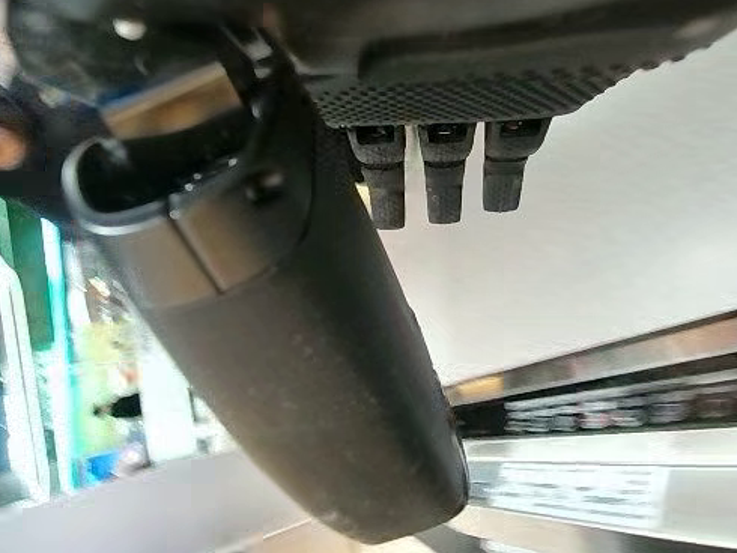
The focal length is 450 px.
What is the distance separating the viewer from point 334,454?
0.255 ft

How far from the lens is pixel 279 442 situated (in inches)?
3.01

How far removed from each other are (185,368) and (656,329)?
188 mm

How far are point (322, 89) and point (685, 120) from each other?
16.6 cm

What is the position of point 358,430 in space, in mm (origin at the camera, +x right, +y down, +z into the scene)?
(-2, 26, 76)

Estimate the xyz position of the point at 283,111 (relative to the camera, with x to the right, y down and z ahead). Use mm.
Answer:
(-10, -20, 57)

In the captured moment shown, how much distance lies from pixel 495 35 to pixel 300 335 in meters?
0.046

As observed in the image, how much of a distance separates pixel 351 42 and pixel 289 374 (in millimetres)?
45

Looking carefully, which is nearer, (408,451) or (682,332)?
(408,451)

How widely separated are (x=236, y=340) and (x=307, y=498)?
0.041 m

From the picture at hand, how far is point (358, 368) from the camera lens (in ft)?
0.237

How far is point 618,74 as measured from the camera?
6.3 cm

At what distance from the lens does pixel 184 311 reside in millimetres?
64

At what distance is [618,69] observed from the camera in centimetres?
6.2

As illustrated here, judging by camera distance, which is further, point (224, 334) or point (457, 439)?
point (457, 439)

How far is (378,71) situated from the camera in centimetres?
6.3

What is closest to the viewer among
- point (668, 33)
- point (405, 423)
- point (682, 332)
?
point (668, 33)

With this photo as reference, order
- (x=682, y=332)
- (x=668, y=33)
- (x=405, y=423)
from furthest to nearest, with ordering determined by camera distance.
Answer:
(x=682, y=332) → (x=405, y=423) → (x=668, y=33)

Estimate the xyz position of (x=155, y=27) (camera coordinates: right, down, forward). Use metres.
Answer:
(-0.023, -0.027, 0.054)

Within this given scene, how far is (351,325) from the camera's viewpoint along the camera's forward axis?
70 millimetres

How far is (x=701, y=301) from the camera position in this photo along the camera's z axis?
0.557ft
